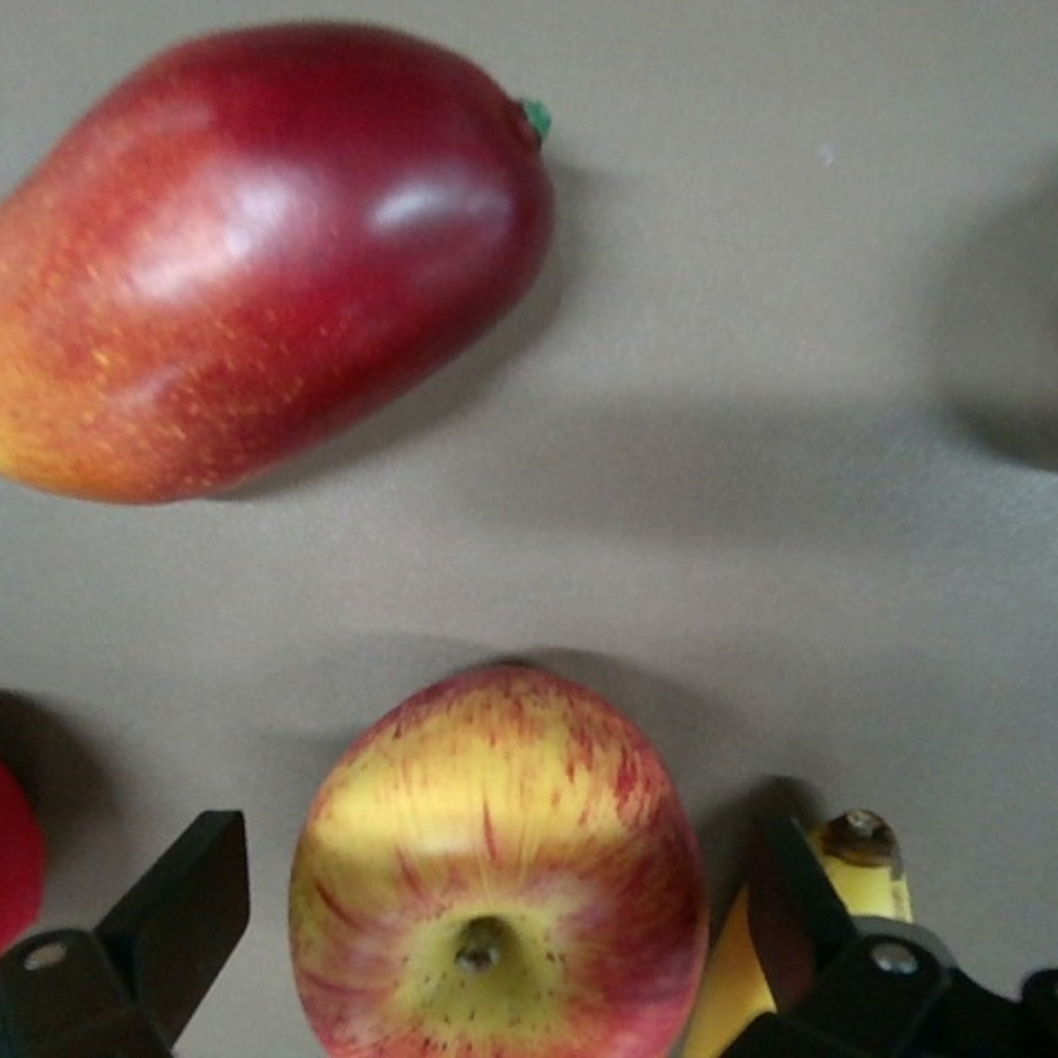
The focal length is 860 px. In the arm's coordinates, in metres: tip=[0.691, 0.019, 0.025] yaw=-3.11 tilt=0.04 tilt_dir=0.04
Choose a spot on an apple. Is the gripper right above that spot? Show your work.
Apple: at (497, 891)
Spot straight below the gripper: (497, 861)
Gap right in the picture ≈ 0.004 m
Gap up in the picture ≈ 0.012 m (as if seen from straight overhead; perspective puts the point's pixel below the landing spot)
Picture right, in the arm's axes = (cos(yaw), sin(yaw)) = (cos(-3.11), sin(-3.11)) = (-1.000, -0.032)
Picture up, in the arm's axes = (-sin(yaw), cos(yaw)) = (0.032, -1.000)
Move = gap right × picture right + gap up × picture up = 0.004 × (-1.000, -0.032) + 0.012 × (0.032, -1.000) = (-0.004, -0.012) m
Target = tip + move = (0.691, 0.019) + (-0.004, -0.012) = (0.687, 0.007) m
Distance to move = √((-0.004)² + (-0.012)²) = 0.013 m
Lined up (within 0.02 m)? 0.013 < 0.02, so yes
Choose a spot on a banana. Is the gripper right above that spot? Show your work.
Banana: at (856, 847)
Spot straight below the gripper: (497, 861)
Gap right in the picture ≈ 0.071 m
Gap up in the picture ≈ 0.000 m
Picture right, in the arm's axes = (cos(yaw), sin(yaw)) = (cos(-3.11), sin(-3.11)) = (-1.000, -0.032)
Picture up, in the arm's axes = (-sin(yaw), cos(yaw)) = (0.032, -1.000)
Move = gap right × picture right + gap up × picture up = 0.071 × (-1.000, -0.032) + 0.000 × (0.032, -1.000) = (-0.071, -0.002) m
Target = tip + move = (0.691, 0.019) + (-0.071, -0.002) = (0.620, 0.017) m
Distance to move = √((-0.071)² + (-0.002)²) = 0.071 m
Lined up (within 0.02 m)? 0.071 ≥ 0.02, so no
